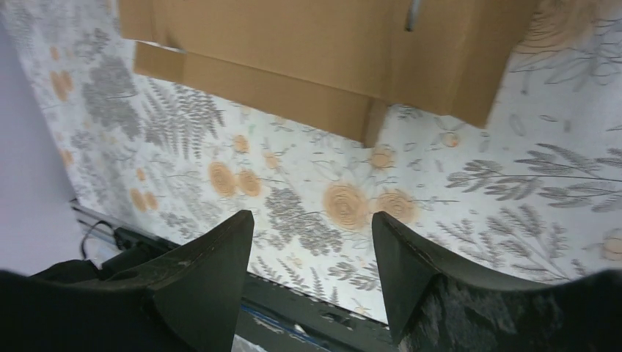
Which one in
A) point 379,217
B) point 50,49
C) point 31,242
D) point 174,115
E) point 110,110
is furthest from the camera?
point 31,242

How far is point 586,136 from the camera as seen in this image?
15.5cm

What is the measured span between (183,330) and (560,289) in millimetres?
72

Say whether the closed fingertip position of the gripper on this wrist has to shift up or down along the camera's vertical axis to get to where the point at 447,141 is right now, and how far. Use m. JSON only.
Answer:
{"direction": "up", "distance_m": 0.041}

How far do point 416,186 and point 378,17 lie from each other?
0.356 feet

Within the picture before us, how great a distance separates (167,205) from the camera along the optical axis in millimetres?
422

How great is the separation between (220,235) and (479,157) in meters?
0.15

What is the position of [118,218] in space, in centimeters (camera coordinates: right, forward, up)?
(-33.5, 53.9, -6.6)

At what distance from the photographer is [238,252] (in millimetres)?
122

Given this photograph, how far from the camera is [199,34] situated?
26.3cm

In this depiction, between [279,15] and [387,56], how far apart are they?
0.08 metres

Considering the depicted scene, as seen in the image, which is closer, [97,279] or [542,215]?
[542,215]

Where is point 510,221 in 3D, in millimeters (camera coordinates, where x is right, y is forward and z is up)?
(118, 188, -25)

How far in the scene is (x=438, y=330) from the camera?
0.07 metres

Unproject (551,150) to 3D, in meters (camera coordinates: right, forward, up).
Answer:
(0.125, 0.165, 0.015)

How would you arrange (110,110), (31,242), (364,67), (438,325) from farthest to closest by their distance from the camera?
(31,242) → (110,110) → (364,67) → (438,325)

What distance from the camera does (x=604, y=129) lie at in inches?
5.91

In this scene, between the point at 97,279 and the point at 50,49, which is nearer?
the point at 97,279

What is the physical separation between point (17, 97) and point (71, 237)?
11.47 inches

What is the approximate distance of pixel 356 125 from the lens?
20.9 centimetres

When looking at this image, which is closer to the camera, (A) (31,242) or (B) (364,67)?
(B) (364,67)

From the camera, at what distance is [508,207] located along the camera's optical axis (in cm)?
18.6

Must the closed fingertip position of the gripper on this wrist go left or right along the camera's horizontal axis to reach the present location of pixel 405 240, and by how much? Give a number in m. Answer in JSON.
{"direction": "right", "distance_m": 0.031}

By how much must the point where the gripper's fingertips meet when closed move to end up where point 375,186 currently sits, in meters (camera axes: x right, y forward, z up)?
(0.046, 0.084, 0.013)

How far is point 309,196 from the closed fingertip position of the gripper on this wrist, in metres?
0.12

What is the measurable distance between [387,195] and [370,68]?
89mm

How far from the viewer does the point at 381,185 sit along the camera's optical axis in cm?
23.0
